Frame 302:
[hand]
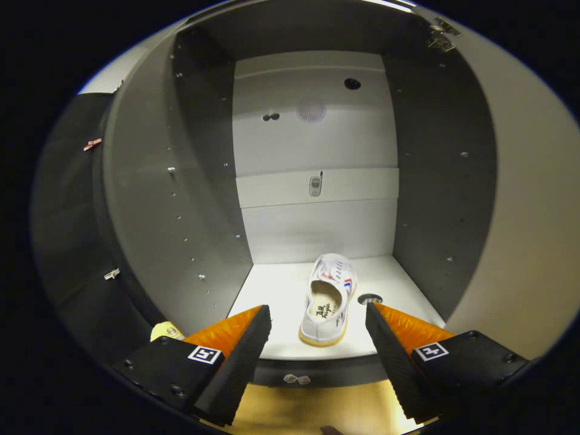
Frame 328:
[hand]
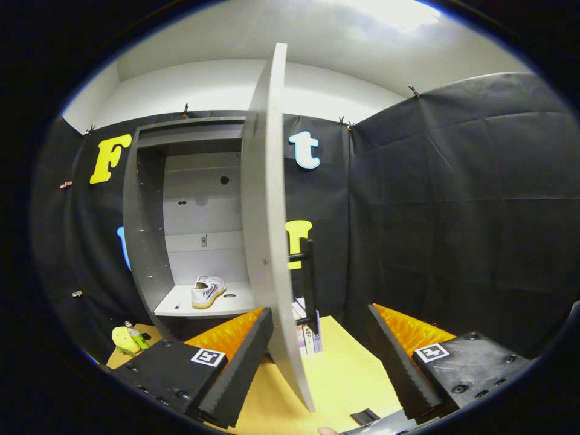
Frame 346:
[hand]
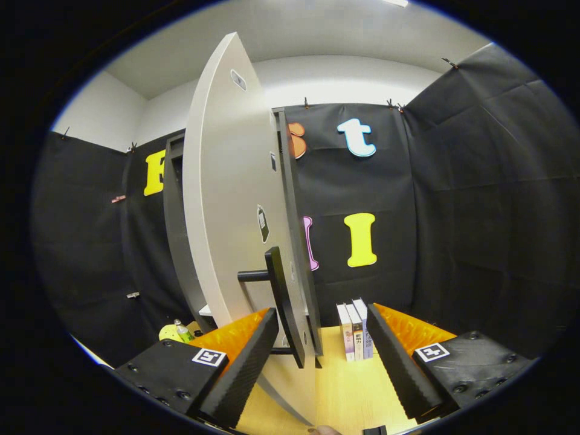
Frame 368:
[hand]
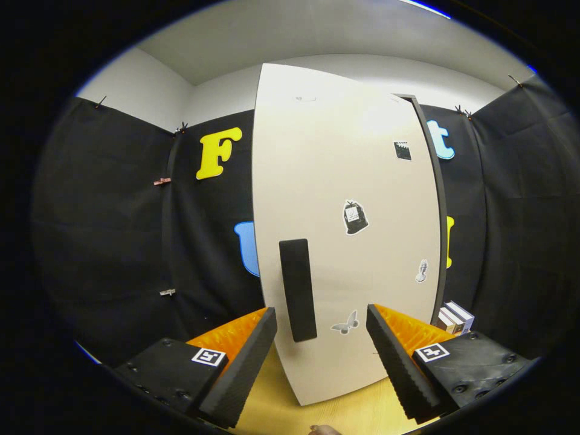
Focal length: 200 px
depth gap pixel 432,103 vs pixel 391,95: 48.5 centimeters
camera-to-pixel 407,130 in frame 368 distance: 32.8 centimeters
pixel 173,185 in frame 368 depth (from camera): 98.3 centimeters
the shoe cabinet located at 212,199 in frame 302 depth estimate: 31.0 centimeters
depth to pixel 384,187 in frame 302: 38.2 centimeters
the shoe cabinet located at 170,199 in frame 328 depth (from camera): 71.1 centimeters
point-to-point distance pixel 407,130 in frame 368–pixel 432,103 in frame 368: 104.5 centimeters
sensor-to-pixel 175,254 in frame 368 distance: 93.5 centimeters
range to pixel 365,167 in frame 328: 113.2 centimeters
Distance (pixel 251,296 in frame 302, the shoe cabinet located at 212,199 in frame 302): 21.0 centimeters
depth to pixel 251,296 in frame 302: 34.1 centimeters
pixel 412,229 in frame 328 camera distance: 82.1 centimeters
